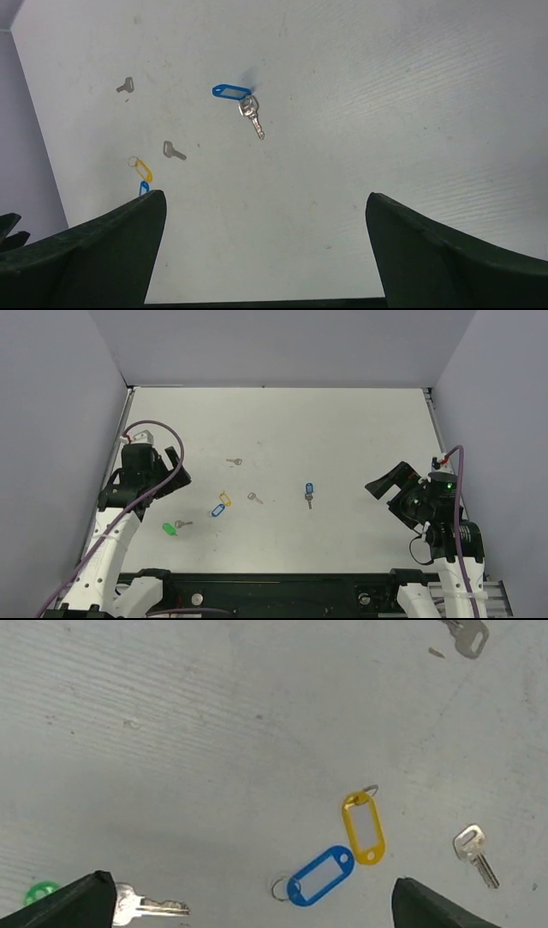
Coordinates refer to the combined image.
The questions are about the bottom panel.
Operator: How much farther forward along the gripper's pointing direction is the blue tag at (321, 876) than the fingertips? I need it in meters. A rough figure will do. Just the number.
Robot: 0.10
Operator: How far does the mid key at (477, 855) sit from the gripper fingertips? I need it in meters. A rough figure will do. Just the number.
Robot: 0.26
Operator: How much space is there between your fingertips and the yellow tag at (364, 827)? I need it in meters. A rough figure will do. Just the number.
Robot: 0.19
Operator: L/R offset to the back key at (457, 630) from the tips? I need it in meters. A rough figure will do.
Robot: right 0.12
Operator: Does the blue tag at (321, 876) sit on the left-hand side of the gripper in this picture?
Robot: nope
